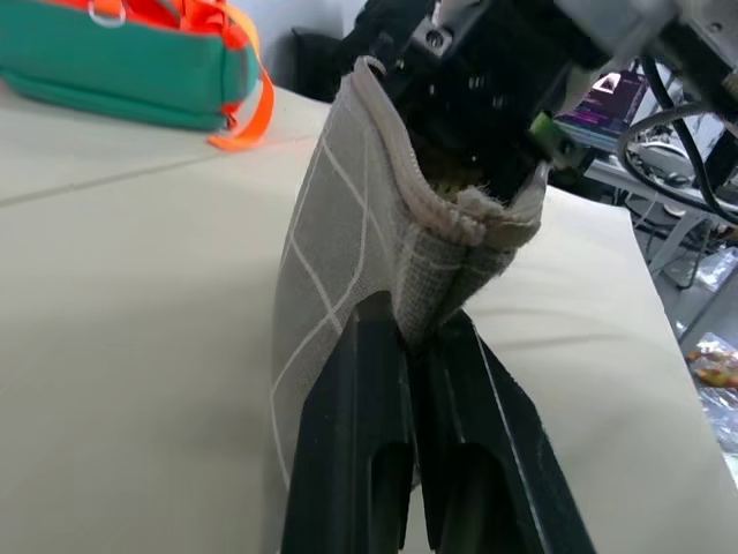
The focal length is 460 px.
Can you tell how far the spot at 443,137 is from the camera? The spot at 443,137 sits about 161 millimetres away.
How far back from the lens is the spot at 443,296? Close to 68 millimetres.
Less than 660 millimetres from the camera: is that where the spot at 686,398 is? yes
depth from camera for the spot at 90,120 I'd estimate 383 millimetres.
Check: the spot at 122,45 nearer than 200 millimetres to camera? no
